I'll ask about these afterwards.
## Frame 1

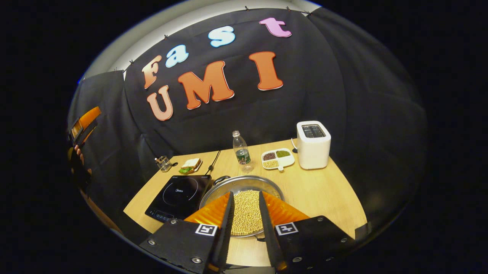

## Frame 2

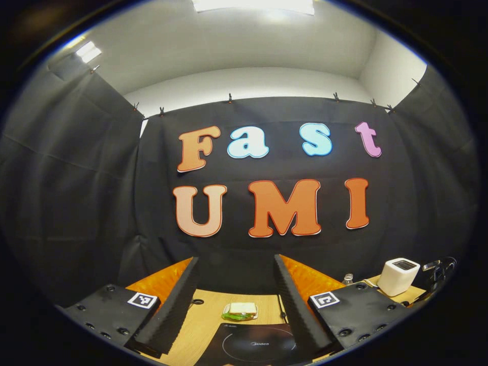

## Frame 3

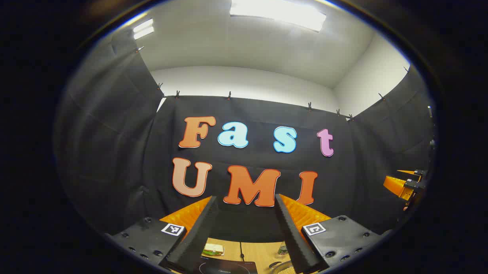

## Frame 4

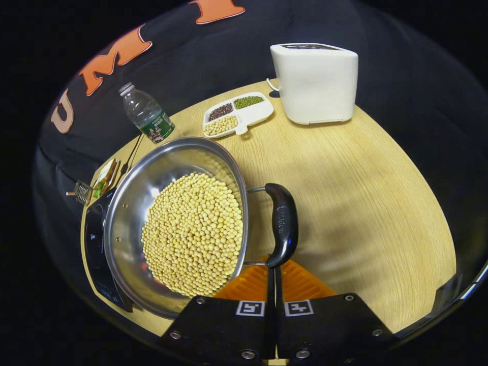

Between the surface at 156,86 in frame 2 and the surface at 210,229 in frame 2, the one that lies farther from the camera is the surface at 156,86 in frame 2.
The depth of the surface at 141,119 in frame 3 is 759 mm.
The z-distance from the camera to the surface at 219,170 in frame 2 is 826 mm.
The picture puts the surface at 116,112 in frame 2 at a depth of 720 mm.
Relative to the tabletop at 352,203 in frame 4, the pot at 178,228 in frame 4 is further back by 56 mm.
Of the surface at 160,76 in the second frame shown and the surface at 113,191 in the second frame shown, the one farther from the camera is the surface at 160,76 in the second frame shown.
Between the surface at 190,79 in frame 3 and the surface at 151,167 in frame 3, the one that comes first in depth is the surface at 151,167 in frame 3.
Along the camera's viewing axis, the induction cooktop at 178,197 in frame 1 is 362 mm out.
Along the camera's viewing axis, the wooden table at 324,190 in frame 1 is 305 mm out.
